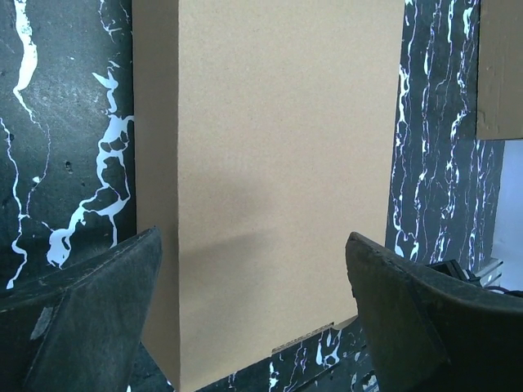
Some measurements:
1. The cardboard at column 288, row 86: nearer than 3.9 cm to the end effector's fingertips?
No
